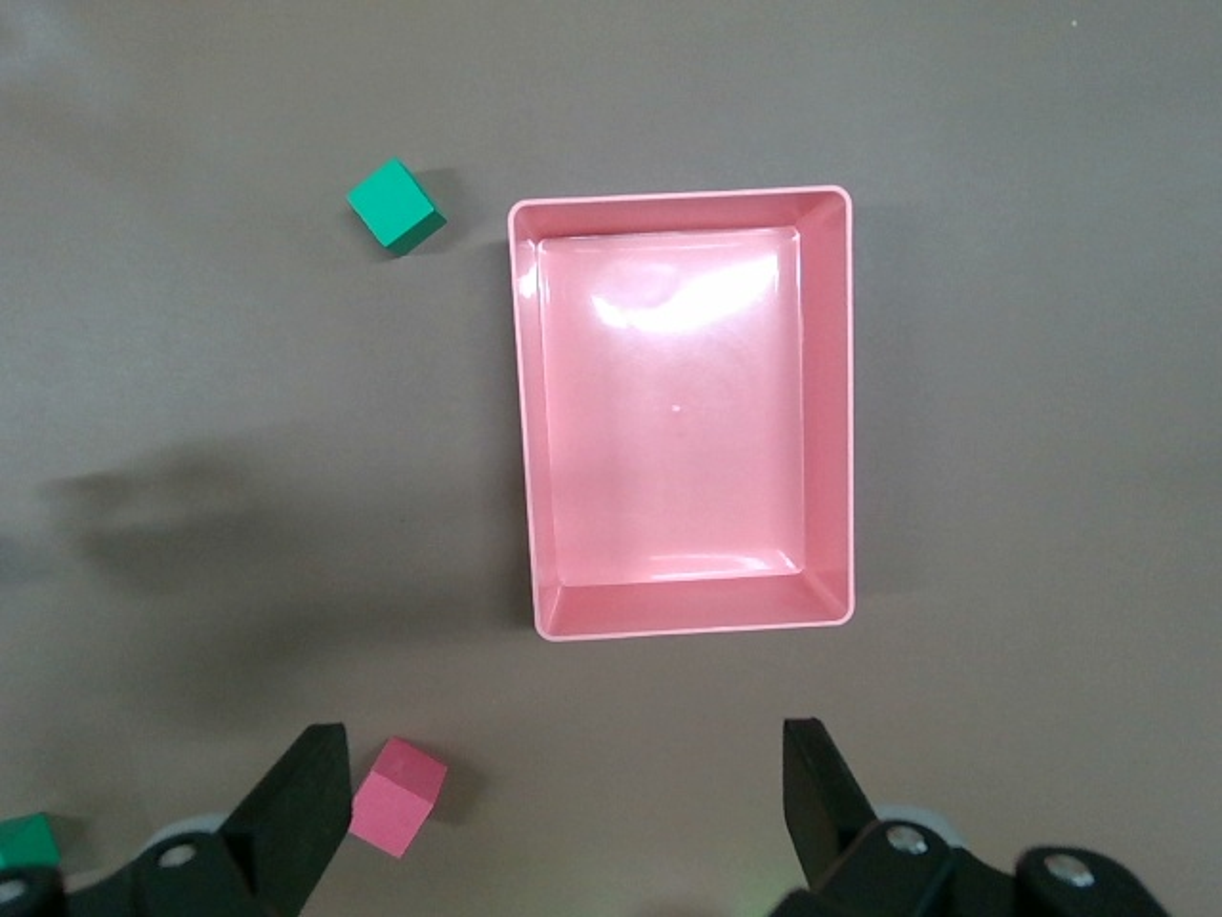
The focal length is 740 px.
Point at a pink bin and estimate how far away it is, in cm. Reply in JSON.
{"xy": [684, 319], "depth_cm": 62.1}
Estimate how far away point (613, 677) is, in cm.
66.9
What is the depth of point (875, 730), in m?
0.679
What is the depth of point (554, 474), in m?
0.640
